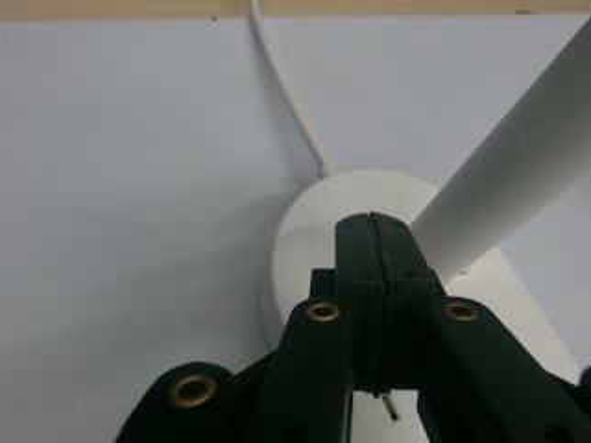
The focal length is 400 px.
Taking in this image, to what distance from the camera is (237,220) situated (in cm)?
17.8

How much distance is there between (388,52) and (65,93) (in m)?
0.194

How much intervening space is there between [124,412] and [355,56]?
0.231m

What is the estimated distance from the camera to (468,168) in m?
0.097

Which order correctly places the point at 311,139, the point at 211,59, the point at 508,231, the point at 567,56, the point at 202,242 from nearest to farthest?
the point at 567,56 → the point at 508,231 → the point at 202,242 → the point at 311,139 → the point at 211,59

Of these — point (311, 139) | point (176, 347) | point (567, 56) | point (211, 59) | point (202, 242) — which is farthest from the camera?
point (211, 59)

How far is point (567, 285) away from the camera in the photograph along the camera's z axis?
20.1cm

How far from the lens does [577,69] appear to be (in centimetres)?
6.7

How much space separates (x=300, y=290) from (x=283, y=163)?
0.084 metres

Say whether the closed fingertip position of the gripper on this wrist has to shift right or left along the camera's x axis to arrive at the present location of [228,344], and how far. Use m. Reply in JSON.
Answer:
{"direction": "left", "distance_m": 0.044}

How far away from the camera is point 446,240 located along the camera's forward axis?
10.3 centimetres

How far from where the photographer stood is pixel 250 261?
170 millimetres

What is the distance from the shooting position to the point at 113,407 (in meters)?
0.134

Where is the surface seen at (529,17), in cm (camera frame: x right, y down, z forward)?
(21.4, -18.8, 34.8)

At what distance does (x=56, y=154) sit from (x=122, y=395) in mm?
104

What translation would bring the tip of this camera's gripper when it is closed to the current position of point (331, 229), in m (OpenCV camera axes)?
(-0.006, -0.004, 0.037)

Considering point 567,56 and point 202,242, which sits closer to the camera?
point 567,56

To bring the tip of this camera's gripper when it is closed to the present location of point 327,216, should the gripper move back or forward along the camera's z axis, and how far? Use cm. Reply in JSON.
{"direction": "forward", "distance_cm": 4.0}

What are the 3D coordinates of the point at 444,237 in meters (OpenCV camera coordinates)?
(0.039, 0.004, 0.103)

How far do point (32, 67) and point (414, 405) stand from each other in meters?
0.218

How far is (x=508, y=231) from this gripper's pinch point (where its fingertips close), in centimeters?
3.8

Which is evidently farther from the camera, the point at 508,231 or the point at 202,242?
the point at 202,242

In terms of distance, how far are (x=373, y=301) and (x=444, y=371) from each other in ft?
0.060

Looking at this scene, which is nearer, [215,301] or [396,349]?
[396,349]

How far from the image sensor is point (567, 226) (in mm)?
223

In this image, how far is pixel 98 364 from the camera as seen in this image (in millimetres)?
140

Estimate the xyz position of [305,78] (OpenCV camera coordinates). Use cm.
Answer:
(0.6, -8.4, 23.7)
